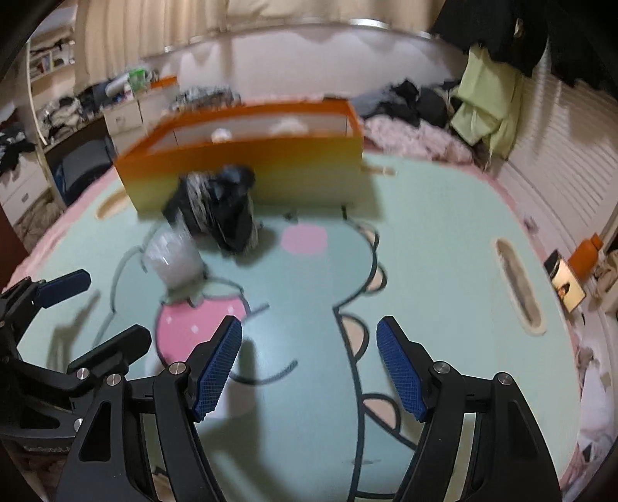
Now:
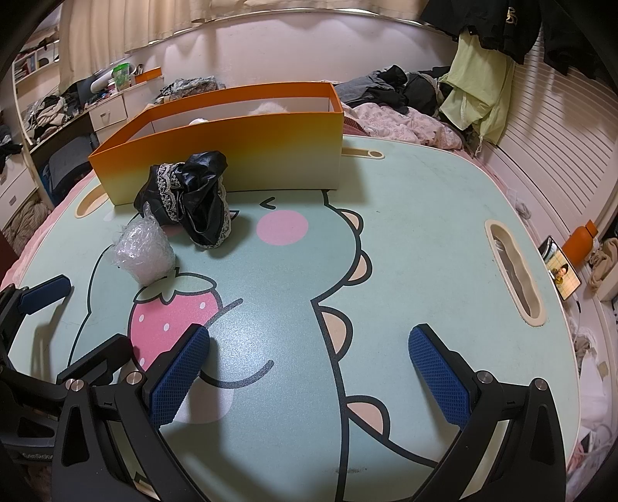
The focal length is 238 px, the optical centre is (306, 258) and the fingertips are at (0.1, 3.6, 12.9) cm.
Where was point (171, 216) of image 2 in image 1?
[201, 225]
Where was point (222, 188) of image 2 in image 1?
[250, 202]
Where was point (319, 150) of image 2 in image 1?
[339, 169]
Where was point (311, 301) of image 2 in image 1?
[332, 307]
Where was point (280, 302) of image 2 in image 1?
[304, 307]
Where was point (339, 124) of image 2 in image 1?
[359, 147]
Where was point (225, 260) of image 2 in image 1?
[252, 268]
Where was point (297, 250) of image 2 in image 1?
[318, 261]
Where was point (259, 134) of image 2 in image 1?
[283, 154]
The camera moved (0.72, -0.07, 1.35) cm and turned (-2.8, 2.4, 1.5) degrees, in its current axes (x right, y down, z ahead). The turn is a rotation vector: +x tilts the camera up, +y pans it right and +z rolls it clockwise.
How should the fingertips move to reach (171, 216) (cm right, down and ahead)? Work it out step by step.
Match in image 1: (201, 225)
Lens distortion: too large to triangulate
Depth by eye ≈ 13.2 cm
Right of the camera ≈ -8.6 cm
Down from the camera ≈ -2.7 cm
Offset = (right, down, depth) - fingertips = (-8.6, -2.7, 13.2) - (0.1, 3.6, 12.9) = (-8.7, -6.3, 0.3) cm
If I closed now, would that point be between the fingertips? no
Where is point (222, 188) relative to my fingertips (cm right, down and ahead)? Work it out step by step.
Match in image 1: (250, 202)
Lens distortion: too large to triangulate
Depth by eye ≈ 13.8 cm
Right of the camera ≈ -5.3 cm
Down from the camera ≈ -4.4 cm
Offset = (right, down, depth) - fingertips = (-5.3, -4.4, 13.8) - (0.1, 3.6, 12.9) = (-5.4, -8.0, 0.9) cm
If I closed now, would that point be between the fingertips? no
